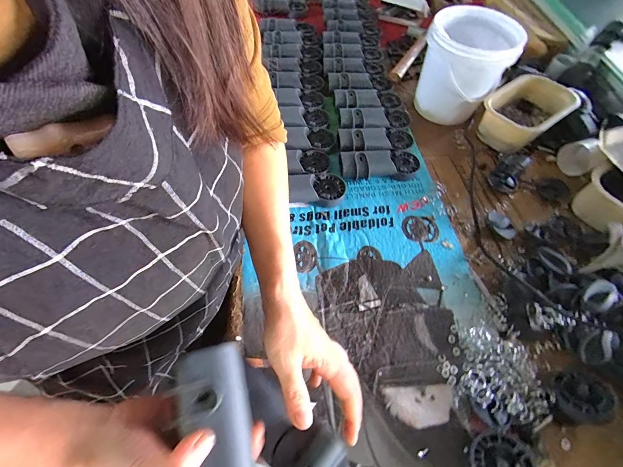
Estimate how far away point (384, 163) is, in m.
0.56
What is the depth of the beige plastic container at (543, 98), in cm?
64.5
